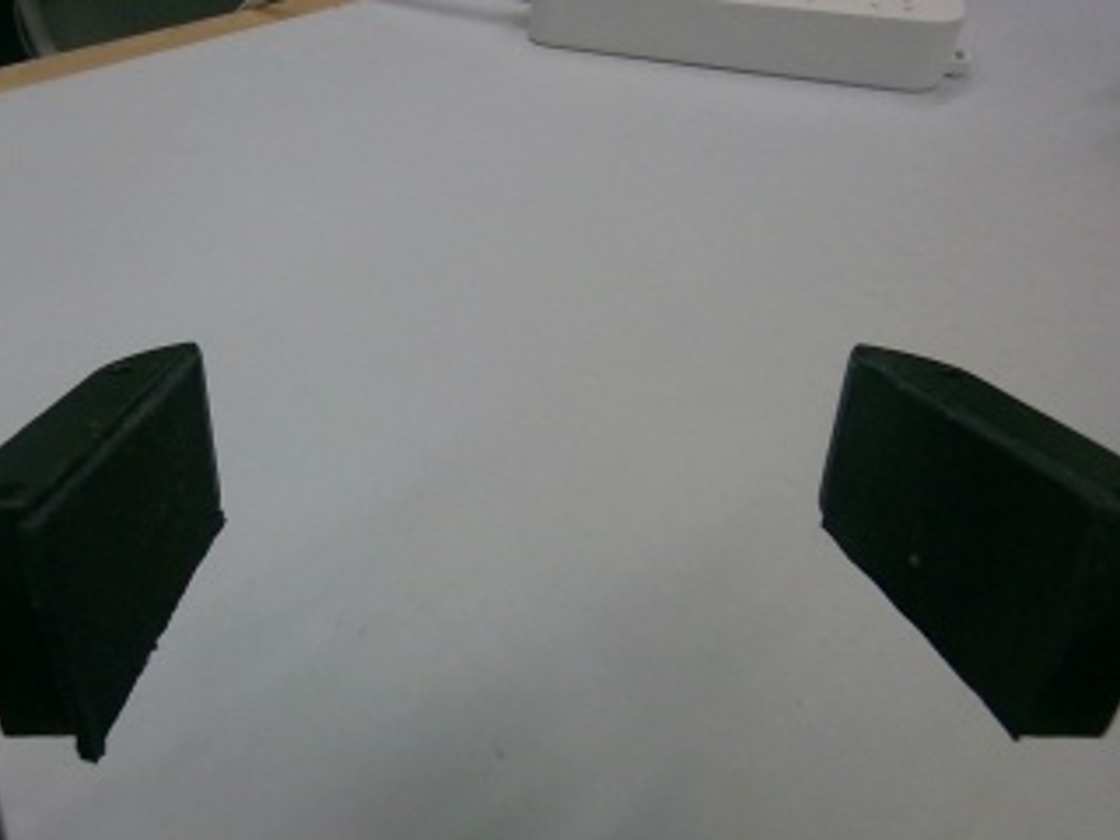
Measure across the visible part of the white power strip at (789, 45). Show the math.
Actual size ≈ 19.4 cm
Endpoints: (540, 45), (953, 45)
Size in the image = 953 − 540 = 413 px
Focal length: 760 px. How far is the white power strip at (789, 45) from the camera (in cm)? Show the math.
Distance = focal length × actual size ÷ size in the image = 760 × 19.4 ÷ 413 = 35.7 cm
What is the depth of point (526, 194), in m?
0.297
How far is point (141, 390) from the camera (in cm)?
8.7
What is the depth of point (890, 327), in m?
0.233
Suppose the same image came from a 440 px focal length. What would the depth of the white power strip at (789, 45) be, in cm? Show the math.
Distance = focal length × actual size ÷ size in the image = 440 × 19.4 ÷ 413 = 20.7 cm
